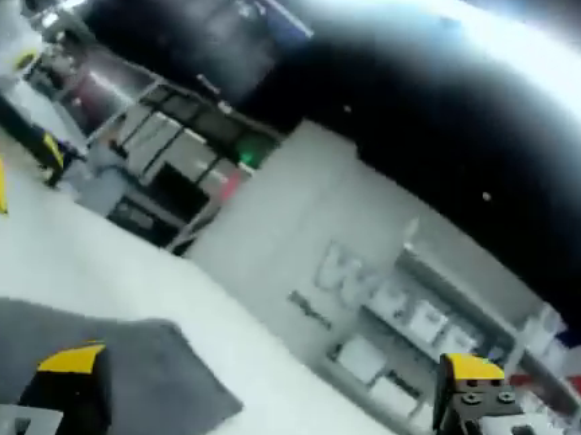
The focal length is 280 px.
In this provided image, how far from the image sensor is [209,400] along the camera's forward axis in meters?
0.306

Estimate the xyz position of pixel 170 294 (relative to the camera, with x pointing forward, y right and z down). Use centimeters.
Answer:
(63.3, -29.1, 18.9)

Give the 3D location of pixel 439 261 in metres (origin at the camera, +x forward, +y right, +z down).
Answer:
(2.986, 1.745, 0.493)

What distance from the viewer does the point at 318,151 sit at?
3588 millimetres

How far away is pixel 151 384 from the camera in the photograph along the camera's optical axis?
24.7 centimetres

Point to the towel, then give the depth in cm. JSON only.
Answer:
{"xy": [149, 385], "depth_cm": 24.3}

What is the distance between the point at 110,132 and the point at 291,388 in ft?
9.515

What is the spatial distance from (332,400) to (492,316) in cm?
202.4

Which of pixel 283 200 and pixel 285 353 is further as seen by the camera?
pixel 283 200

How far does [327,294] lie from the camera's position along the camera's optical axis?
2991mm

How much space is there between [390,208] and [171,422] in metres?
3.341

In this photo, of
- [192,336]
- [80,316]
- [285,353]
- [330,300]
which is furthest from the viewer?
[330,300]

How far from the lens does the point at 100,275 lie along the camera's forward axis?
0.408 m

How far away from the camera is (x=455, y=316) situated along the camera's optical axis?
2.574m

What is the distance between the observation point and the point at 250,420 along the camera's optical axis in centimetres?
36.0

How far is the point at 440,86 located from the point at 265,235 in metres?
2.480

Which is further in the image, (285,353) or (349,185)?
(349,185)

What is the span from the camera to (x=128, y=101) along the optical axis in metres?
0.532
